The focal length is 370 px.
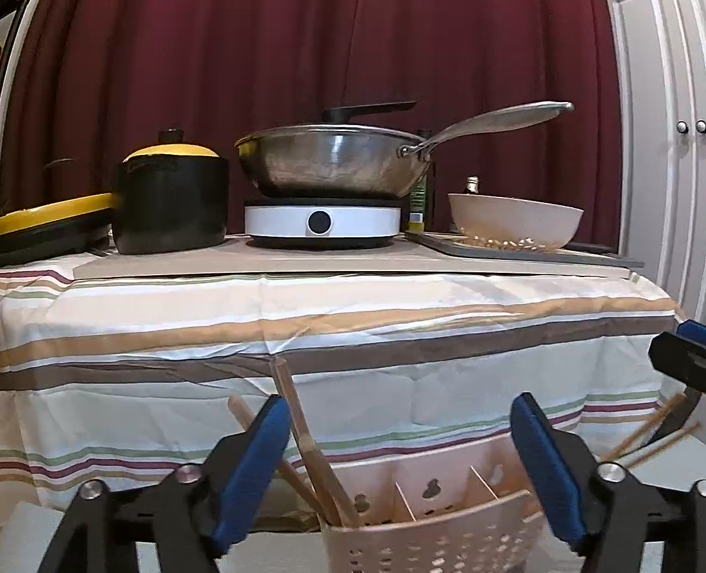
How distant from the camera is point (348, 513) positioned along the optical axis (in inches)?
6.65

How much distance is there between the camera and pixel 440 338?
39.1 centimetres

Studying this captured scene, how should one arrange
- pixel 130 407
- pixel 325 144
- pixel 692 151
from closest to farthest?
pixel 130 407 < pixel 325 144 < pixel 692 151

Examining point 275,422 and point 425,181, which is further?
point 425,181

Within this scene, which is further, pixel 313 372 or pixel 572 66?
pixel 572 66

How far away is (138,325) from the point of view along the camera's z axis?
1.164ft

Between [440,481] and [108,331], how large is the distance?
376 millimetres

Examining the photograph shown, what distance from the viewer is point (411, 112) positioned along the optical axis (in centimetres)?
84.0

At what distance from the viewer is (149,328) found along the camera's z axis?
14.00 inches

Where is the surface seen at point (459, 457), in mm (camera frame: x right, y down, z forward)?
(79, 132, 251)

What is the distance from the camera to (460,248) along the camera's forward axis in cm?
48.7

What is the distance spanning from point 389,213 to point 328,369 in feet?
0.848

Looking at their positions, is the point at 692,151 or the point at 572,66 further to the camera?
the point at 572,66

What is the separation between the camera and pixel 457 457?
0.250m

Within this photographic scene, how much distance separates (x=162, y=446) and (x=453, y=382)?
1.215 feet

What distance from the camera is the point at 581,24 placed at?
674 millimetres

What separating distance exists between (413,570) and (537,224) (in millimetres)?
454

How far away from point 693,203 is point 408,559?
3.355 ft

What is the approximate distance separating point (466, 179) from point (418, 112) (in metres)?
0.215

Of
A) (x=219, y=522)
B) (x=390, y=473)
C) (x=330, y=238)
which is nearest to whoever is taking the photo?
(x=219, y=522)

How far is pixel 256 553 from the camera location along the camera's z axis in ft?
0.911

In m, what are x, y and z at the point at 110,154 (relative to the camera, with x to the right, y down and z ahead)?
(-0.630, -0.340, 0.741)

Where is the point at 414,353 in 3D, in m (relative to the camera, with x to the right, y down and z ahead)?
(0.066, 0.074, 0.392)
